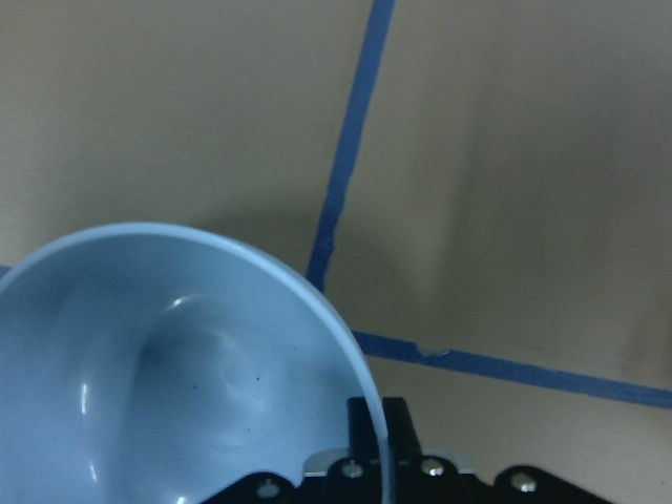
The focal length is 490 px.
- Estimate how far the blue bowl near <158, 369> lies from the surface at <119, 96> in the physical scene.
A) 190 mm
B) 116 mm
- B)
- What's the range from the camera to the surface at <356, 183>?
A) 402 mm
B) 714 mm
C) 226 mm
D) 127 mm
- C)
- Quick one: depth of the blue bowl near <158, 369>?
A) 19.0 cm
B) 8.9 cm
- A)
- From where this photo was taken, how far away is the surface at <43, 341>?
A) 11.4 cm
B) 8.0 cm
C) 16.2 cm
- C)
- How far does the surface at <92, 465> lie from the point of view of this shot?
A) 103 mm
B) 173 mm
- B)
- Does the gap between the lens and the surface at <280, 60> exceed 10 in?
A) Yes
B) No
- B)
